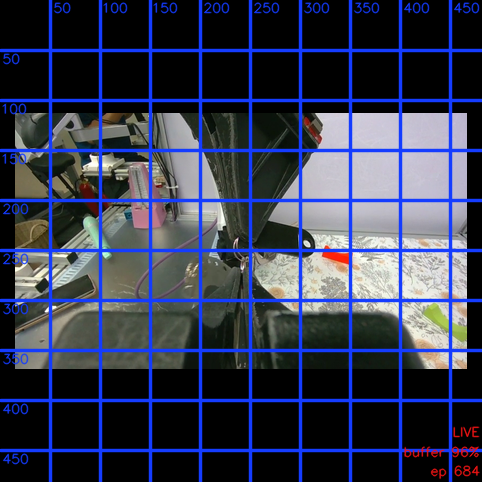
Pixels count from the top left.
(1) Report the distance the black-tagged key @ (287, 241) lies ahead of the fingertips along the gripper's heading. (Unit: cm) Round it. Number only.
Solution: 2
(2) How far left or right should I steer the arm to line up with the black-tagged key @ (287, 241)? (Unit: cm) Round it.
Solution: right 3
